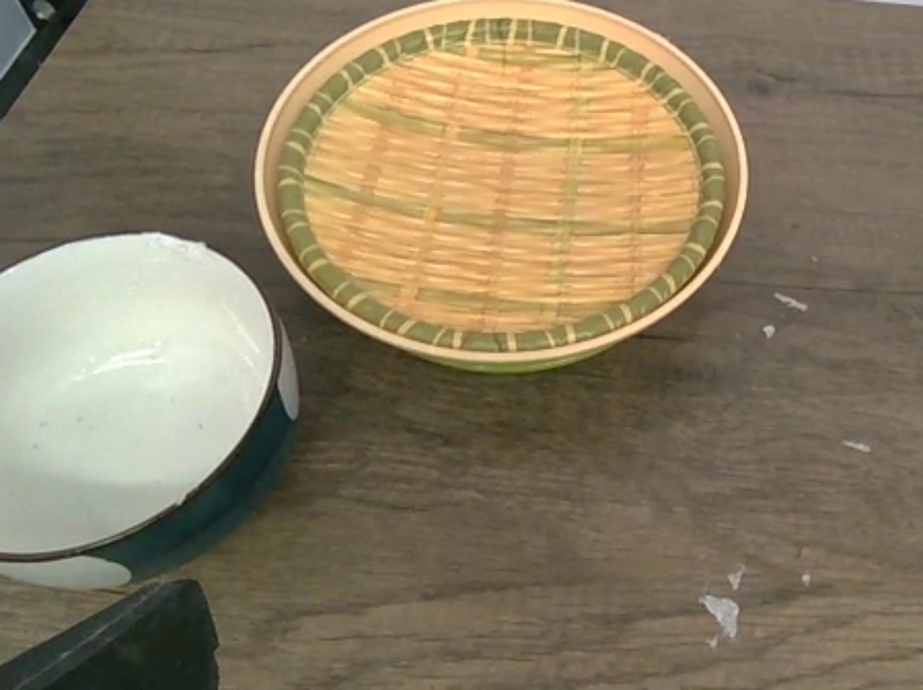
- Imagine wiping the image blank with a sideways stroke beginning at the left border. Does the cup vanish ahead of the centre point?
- Yes
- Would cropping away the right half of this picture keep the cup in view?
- Yes
